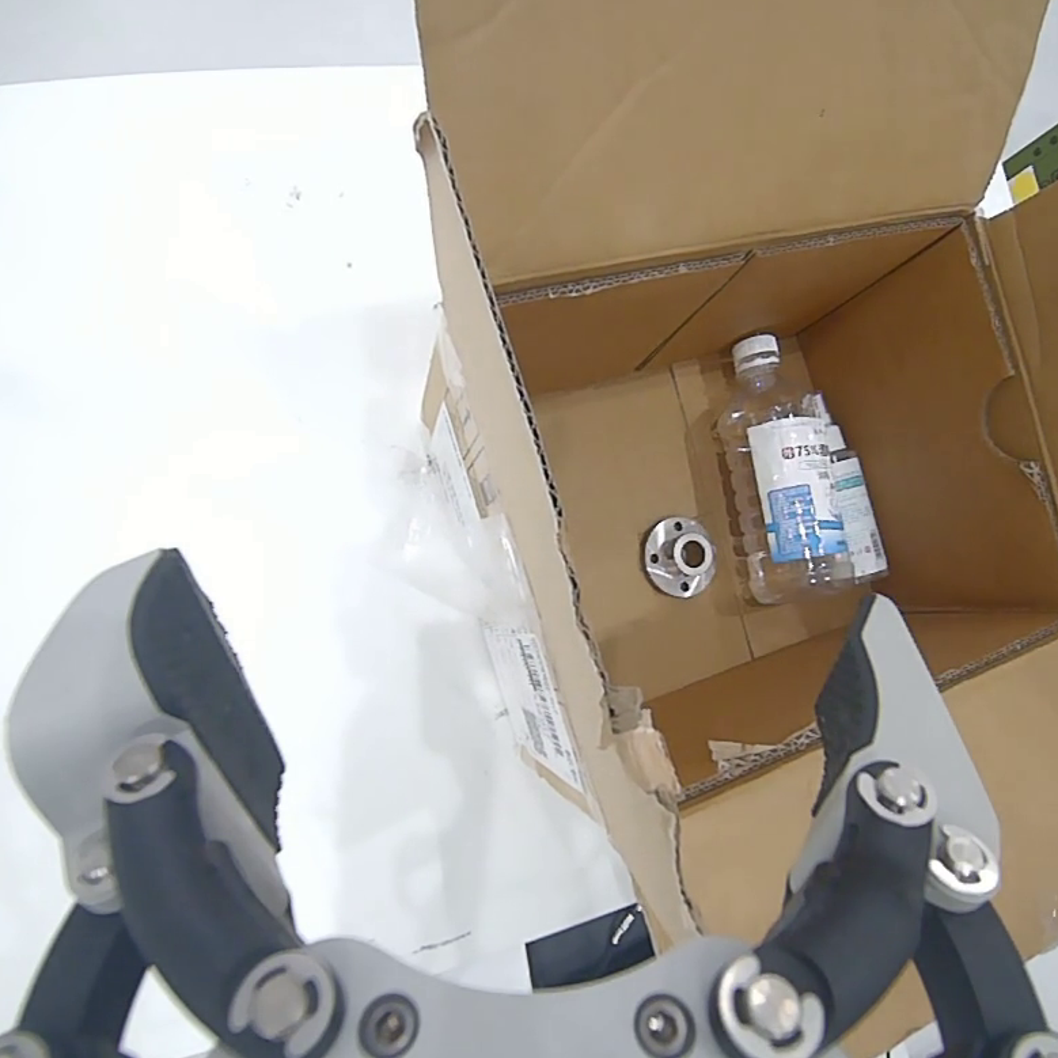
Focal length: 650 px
<question>Confirm or deny: the bottle is wider than 140 millimeters.</question>
<answer>No</answer>
<question>Longest visible extent of the bottle?</question>
<answer>180 millimeters</answer>
<question>How far apart, point to point, are the bottle located at [791, 484] and the box located at [724, 93]?</question>
<answer>229 millimeters</answer>
<question>What's the distance to the box from the camera position?</question>
<answer>253 millimeters</answer>
